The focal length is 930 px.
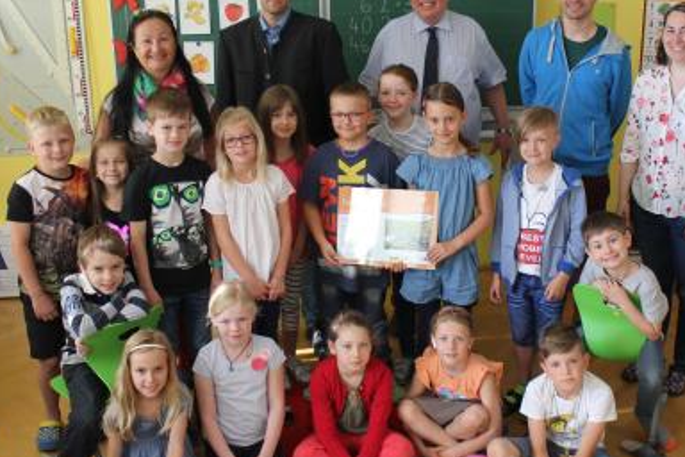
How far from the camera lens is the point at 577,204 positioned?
3653 mm

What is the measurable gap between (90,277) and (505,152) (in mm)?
2066

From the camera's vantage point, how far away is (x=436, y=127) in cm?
366

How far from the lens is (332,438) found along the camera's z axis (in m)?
3.43

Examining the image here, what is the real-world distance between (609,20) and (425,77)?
1563mm

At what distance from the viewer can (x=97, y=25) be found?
5077mm

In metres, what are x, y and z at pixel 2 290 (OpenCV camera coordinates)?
(-1.90, 0.35, 5.33)

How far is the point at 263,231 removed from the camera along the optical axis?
145 inches

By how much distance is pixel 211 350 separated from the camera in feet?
11.1

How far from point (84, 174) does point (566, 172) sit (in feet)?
6.20

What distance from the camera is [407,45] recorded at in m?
4.17

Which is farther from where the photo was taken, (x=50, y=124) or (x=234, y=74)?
(x=234, y=74)

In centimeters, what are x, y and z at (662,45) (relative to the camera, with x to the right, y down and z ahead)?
(132, -76, 375)

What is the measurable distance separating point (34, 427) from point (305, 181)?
5.05ft

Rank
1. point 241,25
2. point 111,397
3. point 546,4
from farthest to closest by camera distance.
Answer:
point 546,4
point 241,25
point 111,397

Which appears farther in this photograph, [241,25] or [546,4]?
[546,4]

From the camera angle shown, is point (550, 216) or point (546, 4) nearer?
point (550, 216)

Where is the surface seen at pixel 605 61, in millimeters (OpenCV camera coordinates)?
(1126, -714, 3907)

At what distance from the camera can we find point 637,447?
3.57 metres

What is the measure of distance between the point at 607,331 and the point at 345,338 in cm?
99

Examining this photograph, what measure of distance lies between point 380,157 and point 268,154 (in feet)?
1.52

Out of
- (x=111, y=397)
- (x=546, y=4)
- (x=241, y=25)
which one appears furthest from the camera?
(x=546, y=4)

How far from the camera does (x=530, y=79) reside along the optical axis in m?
4.15
